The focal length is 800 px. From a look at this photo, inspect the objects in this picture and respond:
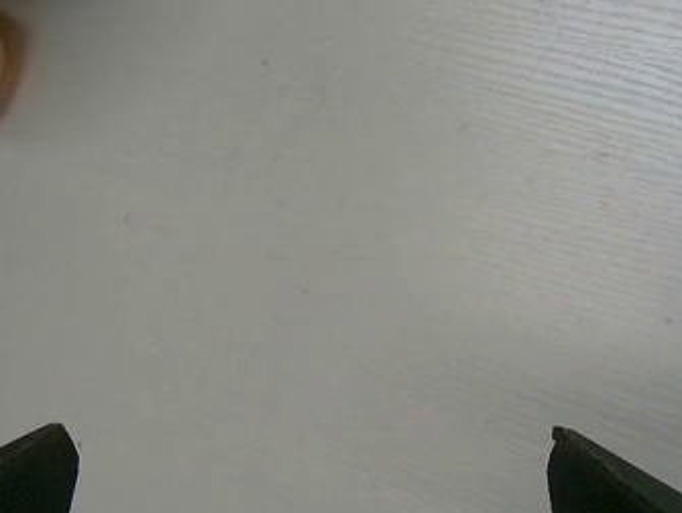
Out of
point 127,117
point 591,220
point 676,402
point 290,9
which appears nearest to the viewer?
point 676,402

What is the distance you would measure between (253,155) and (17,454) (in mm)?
321

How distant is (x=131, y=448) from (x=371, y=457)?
156 mm

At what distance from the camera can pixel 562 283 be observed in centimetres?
35.8

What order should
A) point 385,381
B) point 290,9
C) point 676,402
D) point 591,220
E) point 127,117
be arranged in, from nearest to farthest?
point 676,402
point 591,220
point 385,381
point 290,9
point 127,117

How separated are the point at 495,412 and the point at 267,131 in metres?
0.188

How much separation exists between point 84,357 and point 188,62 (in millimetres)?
184

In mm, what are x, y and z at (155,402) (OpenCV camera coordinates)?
(-107, 85, 456)

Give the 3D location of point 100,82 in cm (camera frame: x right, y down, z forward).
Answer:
(-14.1, -10.1, 48.3)

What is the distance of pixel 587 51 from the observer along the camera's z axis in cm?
36.0

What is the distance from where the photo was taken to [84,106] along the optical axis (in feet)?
1.600

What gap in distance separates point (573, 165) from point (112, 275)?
0.880 ft

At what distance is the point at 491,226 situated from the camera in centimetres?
37.4

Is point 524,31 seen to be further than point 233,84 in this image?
No

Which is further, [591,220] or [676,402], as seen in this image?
[591,220]

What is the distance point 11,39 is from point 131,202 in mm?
142

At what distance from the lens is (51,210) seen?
0.496 m

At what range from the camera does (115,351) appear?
0.470 m

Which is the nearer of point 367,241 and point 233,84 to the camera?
point 367,241

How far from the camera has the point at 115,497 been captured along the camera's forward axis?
46.6cm

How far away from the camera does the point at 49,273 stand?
49.5 cm

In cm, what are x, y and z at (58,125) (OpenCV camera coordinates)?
(-17.2, -7.9, 49.7)

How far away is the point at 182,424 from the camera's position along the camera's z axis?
44.7 cm
